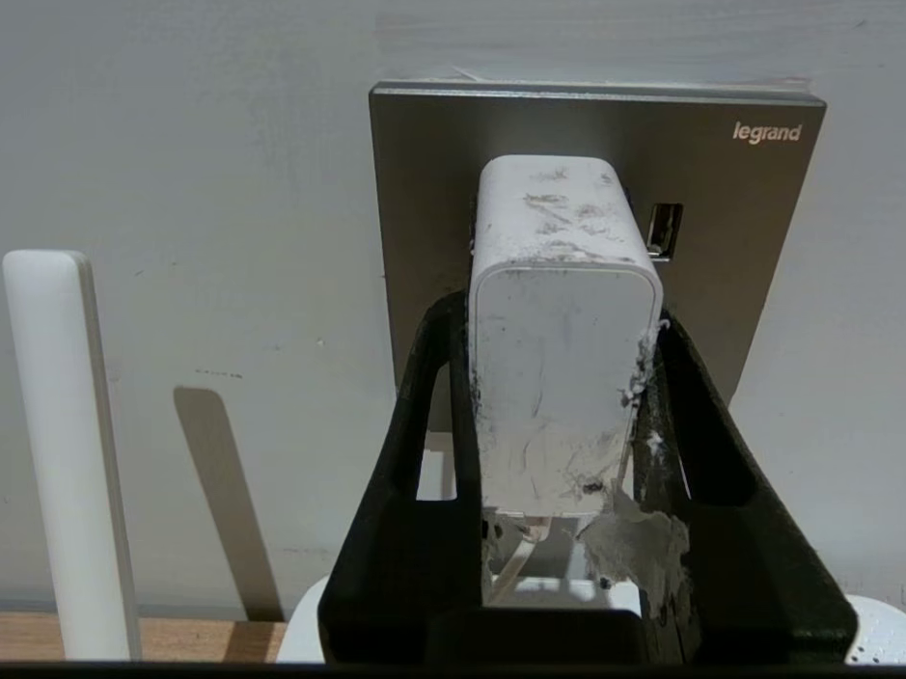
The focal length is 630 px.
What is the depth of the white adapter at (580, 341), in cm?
10.1
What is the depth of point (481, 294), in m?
0.097
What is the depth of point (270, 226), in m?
0.150
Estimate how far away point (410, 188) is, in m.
0.131
